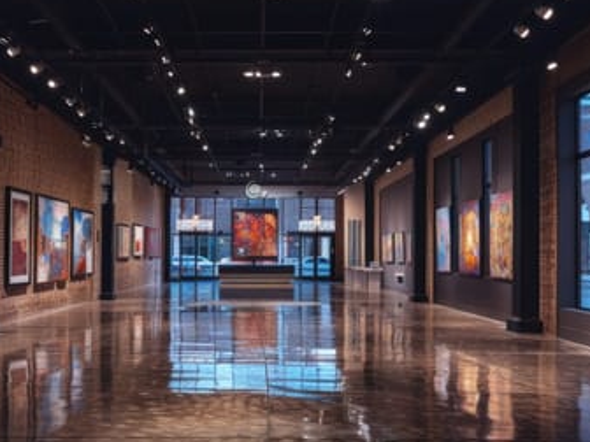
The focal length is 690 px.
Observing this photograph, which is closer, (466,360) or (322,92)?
(466,360)

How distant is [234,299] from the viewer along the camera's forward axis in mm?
21493

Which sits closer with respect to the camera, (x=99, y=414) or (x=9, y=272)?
(x=99, y=414)

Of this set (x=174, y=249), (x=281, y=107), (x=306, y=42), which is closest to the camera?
(x=306, y=42)

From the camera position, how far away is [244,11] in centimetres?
1107

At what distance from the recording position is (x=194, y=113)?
15323mm

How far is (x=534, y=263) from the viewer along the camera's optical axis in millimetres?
12118

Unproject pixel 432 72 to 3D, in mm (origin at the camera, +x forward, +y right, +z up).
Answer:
(14174, 2744, 2965)

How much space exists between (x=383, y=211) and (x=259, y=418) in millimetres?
22648

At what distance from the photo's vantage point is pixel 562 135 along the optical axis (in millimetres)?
11583

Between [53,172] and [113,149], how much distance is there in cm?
494

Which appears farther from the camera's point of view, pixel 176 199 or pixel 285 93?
pixel 176 199

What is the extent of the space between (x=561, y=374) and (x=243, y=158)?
59.7ft

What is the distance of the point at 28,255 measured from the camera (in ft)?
45.2

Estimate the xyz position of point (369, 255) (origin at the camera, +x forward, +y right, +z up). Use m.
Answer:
(30.42, 3.23, -1.52)

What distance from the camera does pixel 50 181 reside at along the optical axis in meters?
15.3

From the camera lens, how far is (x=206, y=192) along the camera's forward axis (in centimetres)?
3312

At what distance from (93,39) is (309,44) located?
3.72 m

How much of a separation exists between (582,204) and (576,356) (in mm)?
3215

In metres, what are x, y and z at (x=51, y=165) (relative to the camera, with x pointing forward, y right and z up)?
(15.45, -5.52, 1.25)

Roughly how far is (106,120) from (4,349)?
27.3 feet

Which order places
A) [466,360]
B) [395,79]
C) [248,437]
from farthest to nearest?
[395,79], [466,360], [248,437]

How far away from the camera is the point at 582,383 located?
7368mm
